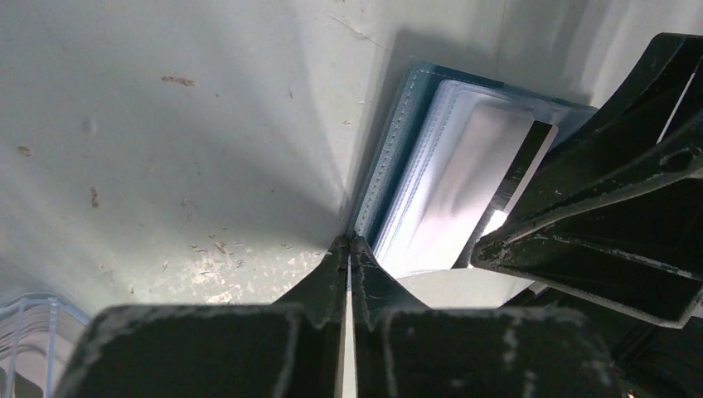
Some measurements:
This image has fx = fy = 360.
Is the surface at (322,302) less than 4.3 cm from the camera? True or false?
false

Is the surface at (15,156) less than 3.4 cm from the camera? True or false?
false

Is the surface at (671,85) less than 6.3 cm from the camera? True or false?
false

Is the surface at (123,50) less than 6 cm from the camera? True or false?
false

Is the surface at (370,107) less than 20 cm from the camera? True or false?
true

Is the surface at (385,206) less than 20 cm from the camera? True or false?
true

